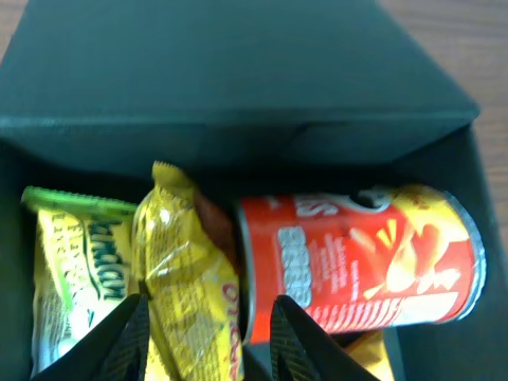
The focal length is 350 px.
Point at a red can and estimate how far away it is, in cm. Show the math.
Location: (373, 254)
Edge pixels: (357, 192), (367, 330)
Apparent size = √((367 - 357)² + (330 - 192)²) = 138 px
Real size ≈ 5.8 cm
Depth = focal length · real size / apparent size = 350 · 5.8 / 138 = 14.7 cm
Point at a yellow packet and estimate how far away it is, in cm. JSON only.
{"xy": [182, 270], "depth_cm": 13.0}
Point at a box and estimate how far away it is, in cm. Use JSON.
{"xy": [286, 95], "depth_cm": 14.0}
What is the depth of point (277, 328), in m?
0.09
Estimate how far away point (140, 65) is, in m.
0.14
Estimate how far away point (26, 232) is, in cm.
14.0
